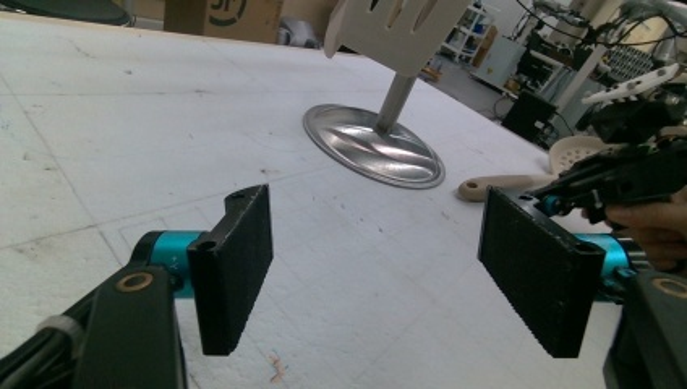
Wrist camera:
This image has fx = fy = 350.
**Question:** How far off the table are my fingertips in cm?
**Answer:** 7.4 cm.

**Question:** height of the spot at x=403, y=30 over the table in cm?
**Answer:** 10.7 cm.

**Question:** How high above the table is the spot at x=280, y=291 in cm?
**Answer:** 0.0 cm.

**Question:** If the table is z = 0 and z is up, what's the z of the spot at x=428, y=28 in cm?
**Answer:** 11.5 cm.

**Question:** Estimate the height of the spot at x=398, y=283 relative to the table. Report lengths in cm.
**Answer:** 0.0 cm.

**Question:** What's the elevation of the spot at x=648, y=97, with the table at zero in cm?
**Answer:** 13.1 cm.

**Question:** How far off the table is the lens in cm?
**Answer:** 13.5 cm.

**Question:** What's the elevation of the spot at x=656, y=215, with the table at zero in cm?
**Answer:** 6.4 cm.

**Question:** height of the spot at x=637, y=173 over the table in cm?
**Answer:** 8.5 cm.

